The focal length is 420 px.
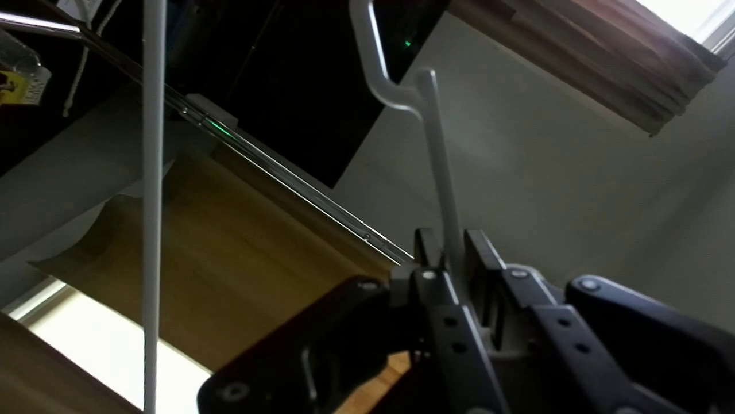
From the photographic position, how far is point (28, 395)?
3.194 ft

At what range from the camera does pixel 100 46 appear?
688 millimetres

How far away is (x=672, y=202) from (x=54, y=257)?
265.6cm

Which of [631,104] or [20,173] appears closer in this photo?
[20,173]

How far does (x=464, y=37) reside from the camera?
7.049 ft

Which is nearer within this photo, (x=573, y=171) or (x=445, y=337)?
(x=445, y=337)

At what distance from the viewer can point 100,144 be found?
161.8 cm

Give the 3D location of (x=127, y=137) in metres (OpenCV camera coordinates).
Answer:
(-0.992, -0.293, 1.716)

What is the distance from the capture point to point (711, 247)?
216.9 cm

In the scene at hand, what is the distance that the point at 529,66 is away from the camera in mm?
2129

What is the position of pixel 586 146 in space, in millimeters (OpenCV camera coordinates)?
(1127, -327, 2201)

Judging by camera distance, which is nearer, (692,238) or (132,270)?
(132,270)

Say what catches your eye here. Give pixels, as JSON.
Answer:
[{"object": "hanger", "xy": [437, 155]}]

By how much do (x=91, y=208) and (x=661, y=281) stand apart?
2.731m

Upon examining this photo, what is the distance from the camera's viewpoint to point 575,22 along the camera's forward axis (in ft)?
6.252

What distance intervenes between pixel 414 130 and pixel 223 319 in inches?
60.84

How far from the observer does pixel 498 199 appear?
2.469 metres

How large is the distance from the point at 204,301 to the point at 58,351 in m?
0.380
